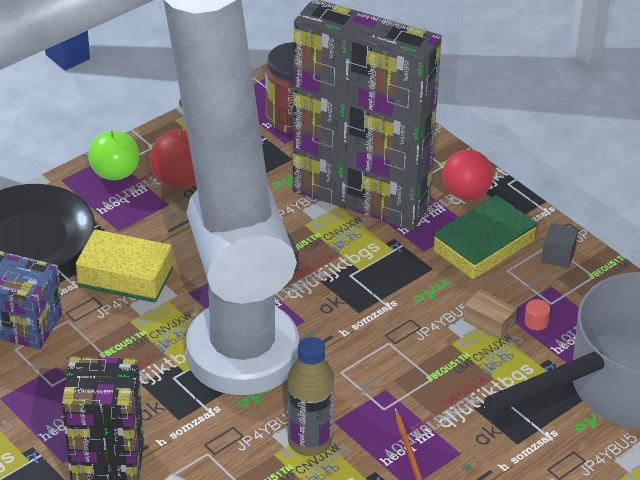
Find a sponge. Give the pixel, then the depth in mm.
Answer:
(124, 265), 2354 mm

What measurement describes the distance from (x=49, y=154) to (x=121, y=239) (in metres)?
1.189

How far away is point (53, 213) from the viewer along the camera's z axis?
97.49 inches

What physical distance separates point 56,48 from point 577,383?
1750mm

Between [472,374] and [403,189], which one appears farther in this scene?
[403,189]

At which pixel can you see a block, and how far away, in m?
(559, 245), 2.401 m

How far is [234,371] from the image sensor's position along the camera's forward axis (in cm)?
223.3

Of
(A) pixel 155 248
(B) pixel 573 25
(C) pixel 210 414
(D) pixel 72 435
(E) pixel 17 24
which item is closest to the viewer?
(E) pixel 17 24

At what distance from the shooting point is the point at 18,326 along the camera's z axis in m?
2.285

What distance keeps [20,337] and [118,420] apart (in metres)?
0.283

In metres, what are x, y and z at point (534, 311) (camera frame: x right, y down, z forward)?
(0.262, 0.087, 2.329)

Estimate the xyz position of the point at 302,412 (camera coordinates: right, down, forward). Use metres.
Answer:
(-0.020, 0.193, 2.137)

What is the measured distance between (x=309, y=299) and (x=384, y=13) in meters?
1.608

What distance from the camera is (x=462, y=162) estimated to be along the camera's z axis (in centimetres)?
247.3

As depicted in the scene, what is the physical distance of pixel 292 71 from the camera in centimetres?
254.2

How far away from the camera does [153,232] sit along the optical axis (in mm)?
2460

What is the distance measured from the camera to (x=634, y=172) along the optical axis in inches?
138.86

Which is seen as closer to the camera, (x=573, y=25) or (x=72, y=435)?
(x=72, y=435)

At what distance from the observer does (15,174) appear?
3.497 meters
